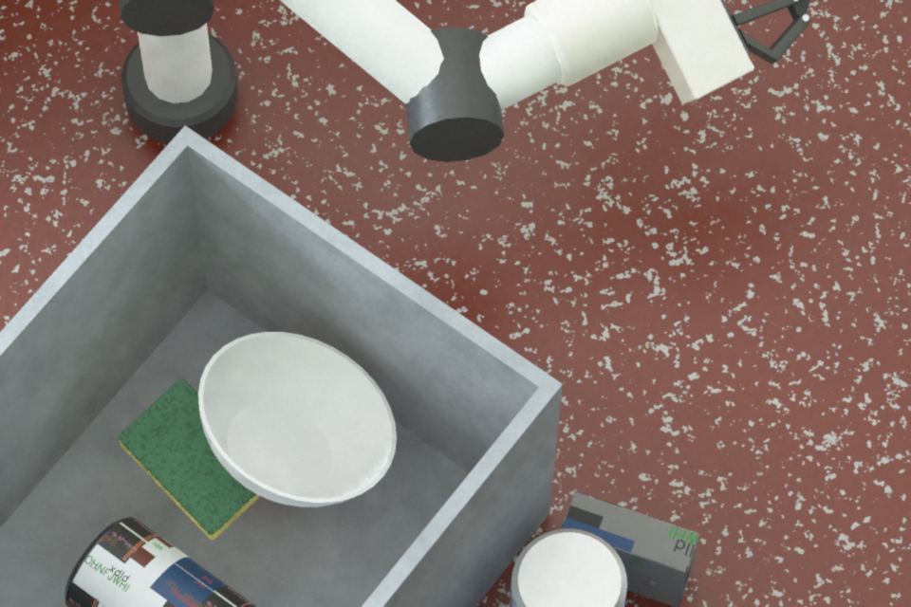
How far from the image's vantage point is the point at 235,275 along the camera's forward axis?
2239mm

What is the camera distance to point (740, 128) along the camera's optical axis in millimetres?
2363

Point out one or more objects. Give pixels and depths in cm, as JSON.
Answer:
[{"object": "box", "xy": [640, 546], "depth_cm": 215.3}, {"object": "bowl", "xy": [295, 419], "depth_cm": 217.3}]

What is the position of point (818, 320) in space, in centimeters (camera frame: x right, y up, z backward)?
(25.4, -1.2, -229.9)

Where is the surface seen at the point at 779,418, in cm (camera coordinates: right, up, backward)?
(22.4, -8.0, -226.7)

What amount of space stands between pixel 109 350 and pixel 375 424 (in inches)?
7.50

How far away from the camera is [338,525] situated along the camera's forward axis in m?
2.227

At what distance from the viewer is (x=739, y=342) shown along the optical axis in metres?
2.291

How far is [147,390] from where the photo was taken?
7.442 ft

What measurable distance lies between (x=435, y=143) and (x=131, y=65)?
29.1 cm

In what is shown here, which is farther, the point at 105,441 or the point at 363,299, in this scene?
the point at 105,441

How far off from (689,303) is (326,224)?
1.099 ft

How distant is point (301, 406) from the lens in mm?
2178

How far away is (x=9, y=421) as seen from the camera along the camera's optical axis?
2122 mm

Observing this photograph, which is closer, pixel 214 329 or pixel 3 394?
pixel 3 394

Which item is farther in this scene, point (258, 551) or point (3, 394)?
point (258, 551)

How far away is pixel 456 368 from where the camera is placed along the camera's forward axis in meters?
2.103

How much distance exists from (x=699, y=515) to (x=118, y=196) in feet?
1.548
